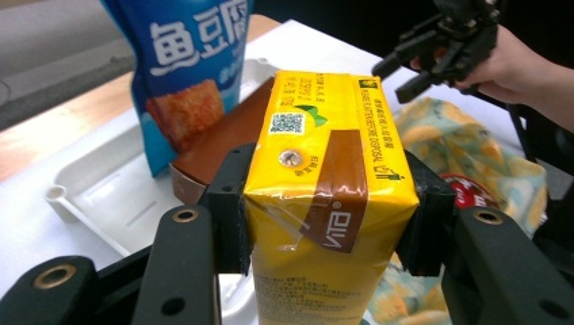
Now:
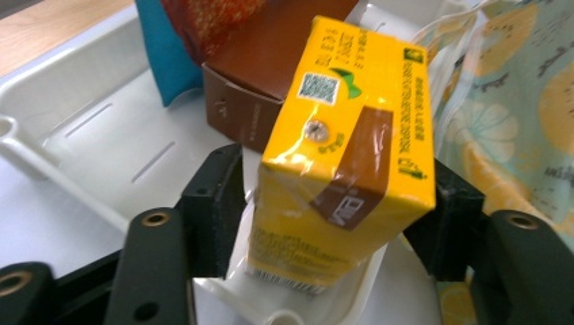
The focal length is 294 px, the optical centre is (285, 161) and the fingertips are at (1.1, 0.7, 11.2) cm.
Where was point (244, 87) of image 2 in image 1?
[192, 179]
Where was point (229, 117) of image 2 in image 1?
[185, 194]
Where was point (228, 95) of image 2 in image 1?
[183, 182]
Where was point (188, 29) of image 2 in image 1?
[171, 133]
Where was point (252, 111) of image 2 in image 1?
[197, 192]
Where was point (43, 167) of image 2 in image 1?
[78, 214]
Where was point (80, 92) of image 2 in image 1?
[100, 167]
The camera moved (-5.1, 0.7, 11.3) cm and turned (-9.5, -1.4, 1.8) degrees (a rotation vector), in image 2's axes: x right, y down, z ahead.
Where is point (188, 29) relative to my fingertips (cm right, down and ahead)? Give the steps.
Match in image 1: (171, 133)
Lens distortion: small
Corrected for the turn = (171, 133) rotated by (9.5, 1.4, -1.8) degrees = (174, 87)
Parallax in y = 87 − 29 = 58 px
Pixels from centre = 87 − 161 = -74 px
Depth = (focal length × move down − pixels from centre × move ahead) ÷ parallax = (294 × 0.7 − (-74) × 11.3) ÷ 58 = (205.8 − (-836.2)) ÷ 58 = 1042 ÷ 58 = 18.0 cm
Right of the camera = (x − centre x) × depth ÷ focal length = (188 − 285) × 18.0 ÷ 294 = -5.9 cm
Down from the camera = (y − centre y) × depth ÷ focal length = (29 − 161) × 18.0 ÷ 294 = -8.1 cm
From the fingertips = (right, down, depth) − fingertips = (-5.9, -8.1, 18.0) − (1.1, 0.7, 11.2) = (-7.0, -8.8, 6.8) cm
Between the fingers? no
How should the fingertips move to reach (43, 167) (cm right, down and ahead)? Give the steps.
Match in image 1: (78, 214)
Lens distortion: small
Corrected for the turn = (78, 214) rotated by (9.5, 1.4, -1.8) degrees = (93, 170)
Parallax in x = 93 − 43 = 50 px
Pixels from centre = 93 − 285 = -192 px
Depth = (focal length × move right − pixels from centre × move ahead) ÷ parallax = (294 × (-5.1) − (-192) × 11.3) ÷ 50 = (-1499.4 − (-2169.6)) ÷ 50 = 670.2 ÷ 50 = 13.4 cm
Right of the camera = (x − centre x) × depth ÷ focal length = (43 − 285) × 13.4 ÷ 294 = -11.0 cm
Down from the camera = (y − centre y) × depth ÷ focal length = (167 − 161) × 13.4 ÷ 294 = 0.3 cm
From the fingertips = (right, down, depth) − fingertips = (-11.0, 0.3, 13.4) − (1.1, 0.7, 11.2) = (-12.1, -0.4, 2.2) cm
Between the fingers? no
